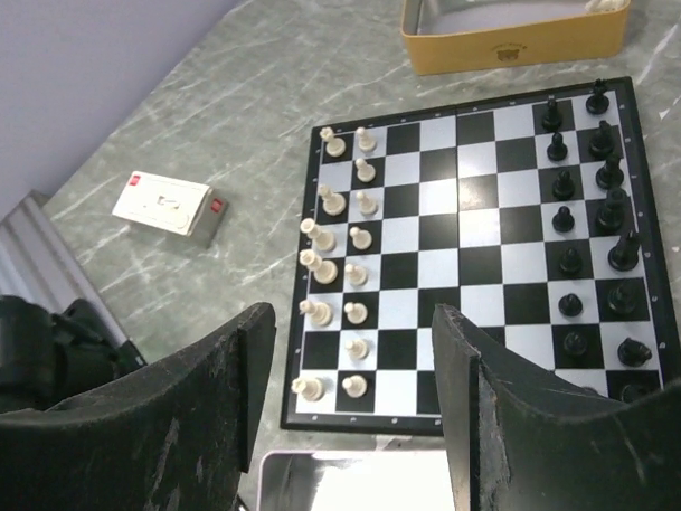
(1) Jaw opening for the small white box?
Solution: Around 5.3 cm.
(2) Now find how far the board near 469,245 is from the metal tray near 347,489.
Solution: Around 20.4 cm.
